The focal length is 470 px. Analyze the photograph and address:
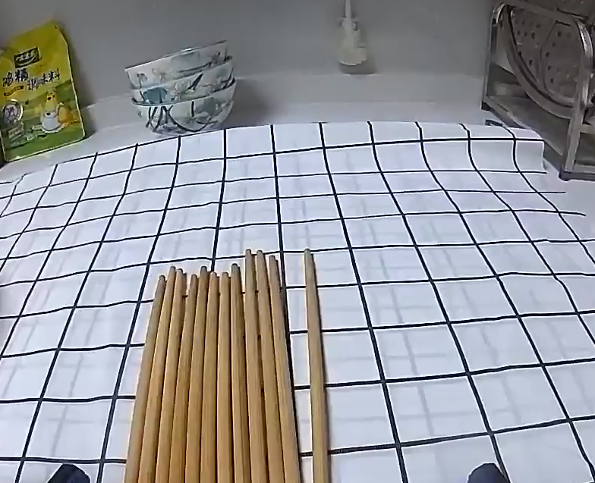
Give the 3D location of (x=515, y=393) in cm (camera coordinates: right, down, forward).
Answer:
(11.3, 7.2, 21.1)

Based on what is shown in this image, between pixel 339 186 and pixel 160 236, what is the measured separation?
0.153 meters

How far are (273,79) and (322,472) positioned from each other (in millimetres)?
504

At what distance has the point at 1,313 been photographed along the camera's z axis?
284 millimetres

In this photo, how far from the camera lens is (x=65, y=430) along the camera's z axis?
0.202 m

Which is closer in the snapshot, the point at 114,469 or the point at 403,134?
the point at 114,469

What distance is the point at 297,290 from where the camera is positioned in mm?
284

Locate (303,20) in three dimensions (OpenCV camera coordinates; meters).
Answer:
(0.010, -0.282, 0.543)

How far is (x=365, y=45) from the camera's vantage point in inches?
22.05

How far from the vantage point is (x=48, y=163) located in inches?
20.53

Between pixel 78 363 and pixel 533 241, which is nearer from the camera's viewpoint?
pixel 78 363

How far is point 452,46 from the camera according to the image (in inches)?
22.10

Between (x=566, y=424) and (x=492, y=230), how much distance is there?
17.2cm

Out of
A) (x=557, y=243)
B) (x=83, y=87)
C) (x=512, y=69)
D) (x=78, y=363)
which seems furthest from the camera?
(x=83, y=87)

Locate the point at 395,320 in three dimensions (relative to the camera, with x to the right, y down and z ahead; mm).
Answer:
(56, 44, 260)

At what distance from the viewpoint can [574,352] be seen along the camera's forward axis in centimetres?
23.1

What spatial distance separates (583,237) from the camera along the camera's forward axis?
1.068 ft

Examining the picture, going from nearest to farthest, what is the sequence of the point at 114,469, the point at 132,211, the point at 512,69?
the point at 114,469, the point at 132,211, the point at 512,69

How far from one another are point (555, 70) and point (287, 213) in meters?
0.336

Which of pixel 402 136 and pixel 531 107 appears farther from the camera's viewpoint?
pixel 531 107

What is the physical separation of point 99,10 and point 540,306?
0.579 m

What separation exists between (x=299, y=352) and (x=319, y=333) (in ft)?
0.056

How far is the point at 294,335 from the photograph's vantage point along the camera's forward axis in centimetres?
25.3
